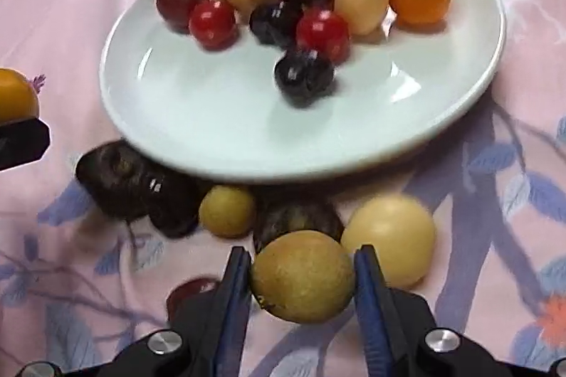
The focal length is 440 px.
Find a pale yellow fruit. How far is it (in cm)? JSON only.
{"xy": [396, 225], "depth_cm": 16.5}
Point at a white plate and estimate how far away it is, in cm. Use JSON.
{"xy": [210, 116], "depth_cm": 24.9}
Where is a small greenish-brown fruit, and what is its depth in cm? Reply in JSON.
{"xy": [301, 276], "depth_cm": 10.4}
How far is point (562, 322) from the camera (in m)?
0.15
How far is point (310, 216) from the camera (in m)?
0.19
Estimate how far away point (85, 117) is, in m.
0.28
